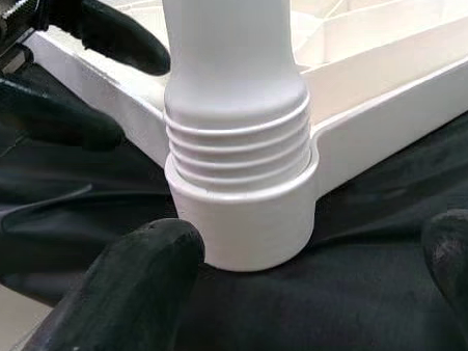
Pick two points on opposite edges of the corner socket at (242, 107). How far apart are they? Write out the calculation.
Physical span ≈ 4.7 cm
Endpoints: (165, 111), (309, 104)
Apparent span = √((309 - 165)² + (111 - 104)²) = 144 px
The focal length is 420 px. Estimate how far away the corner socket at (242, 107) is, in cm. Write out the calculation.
Distance = focal length × physical span / apparent span = 420 × 4.7 / 144 = 13.7 cm
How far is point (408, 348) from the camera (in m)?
0.14
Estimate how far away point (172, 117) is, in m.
0.14
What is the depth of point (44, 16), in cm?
22.0
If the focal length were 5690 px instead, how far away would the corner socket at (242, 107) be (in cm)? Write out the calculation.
Distance = focal length × physical span / apparent span = 5690 × 4.7 / 144 = 185.7 cm
